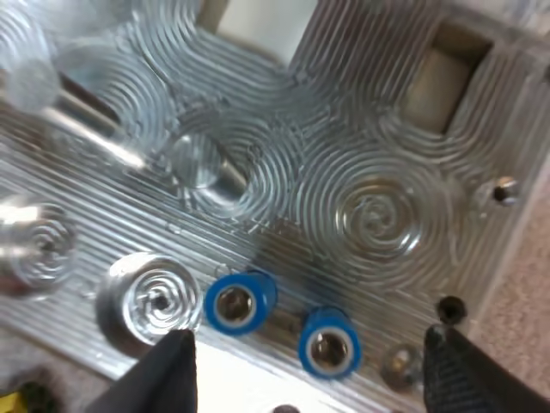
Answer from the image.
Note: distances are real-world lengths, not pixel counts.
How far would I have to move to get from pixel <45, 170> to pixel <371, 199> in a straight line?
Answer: 122mm
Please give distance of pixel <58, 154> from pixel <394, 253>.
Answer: 131mm
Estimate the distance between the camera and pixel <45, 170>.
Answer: 198mm
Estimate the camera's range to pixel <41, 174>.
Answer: 198mm
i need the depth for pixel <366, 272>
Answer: 194mm
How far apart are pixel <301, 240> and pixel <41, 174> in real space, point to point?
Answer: 101mm
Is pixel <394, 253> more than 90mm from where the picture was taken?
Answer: yep
